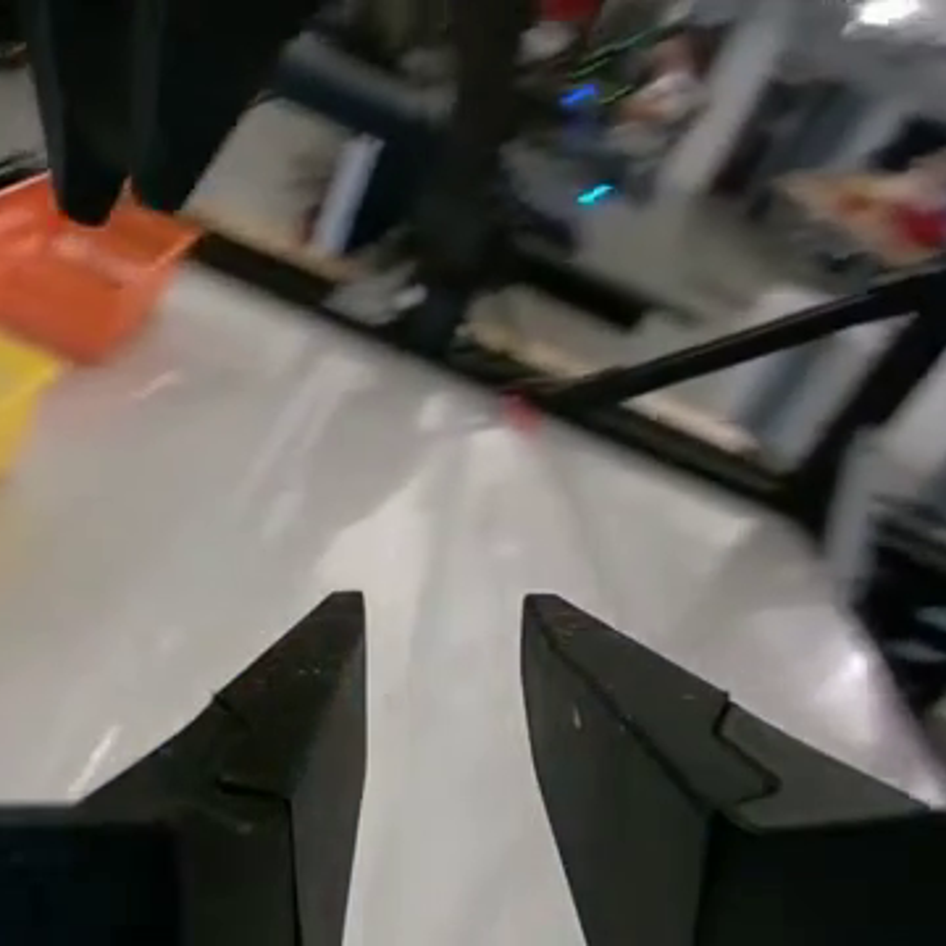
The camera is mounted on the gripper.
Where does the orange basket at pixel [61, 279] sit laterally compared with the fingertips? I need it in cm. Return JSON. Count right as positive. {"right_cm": -18.6}
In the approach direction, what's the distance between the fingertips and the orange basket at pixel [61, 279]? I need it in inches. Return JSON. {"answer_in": 15.5}
